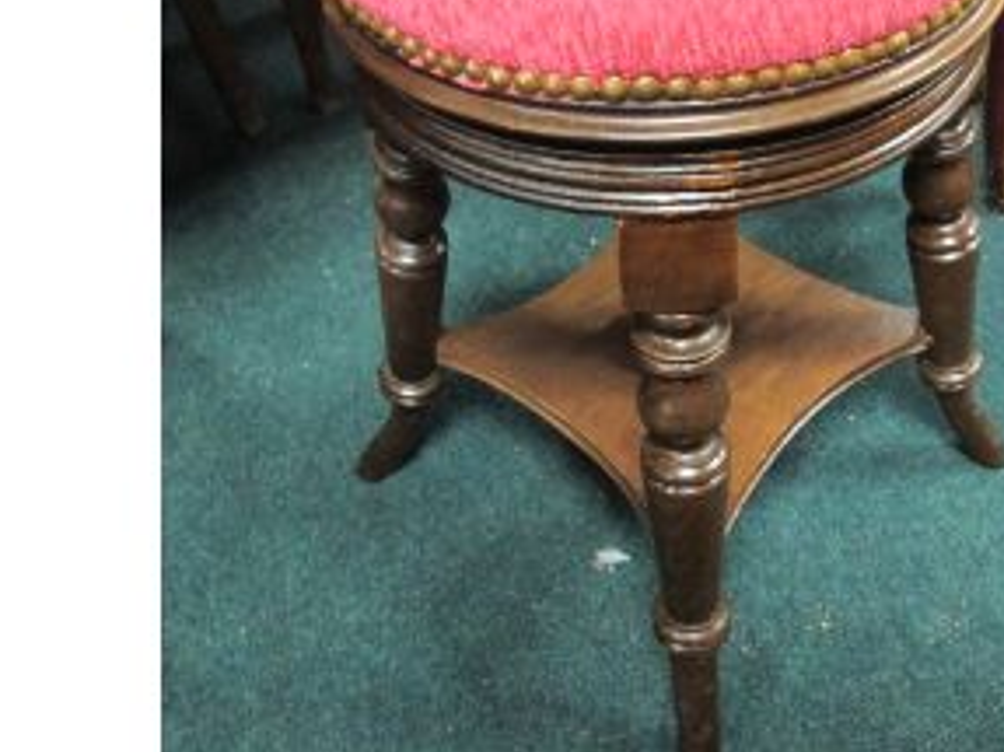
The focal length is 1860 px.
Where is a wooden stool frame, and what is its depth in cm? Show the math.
Pixel: (680, 288)
Edges: (386, 316), (974, 260)
Span in the image = sqrt((974 - 386)^2 + (316 - 260)^2) = 591 px
True span: about 32.6 cm
Depth = focal length * true span / span in the image = 1860 * 32.6 / 591 = 102.6 cm
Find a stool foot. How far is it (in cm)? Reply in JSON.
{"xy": [683, 449], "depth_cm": 101.8}
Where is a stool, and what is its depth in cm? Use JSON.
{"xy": [666, 99], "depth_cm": 88.0}
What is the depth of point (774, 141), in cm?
91.1
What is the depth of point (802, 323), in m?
1.318
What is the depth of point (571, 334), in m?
1.318
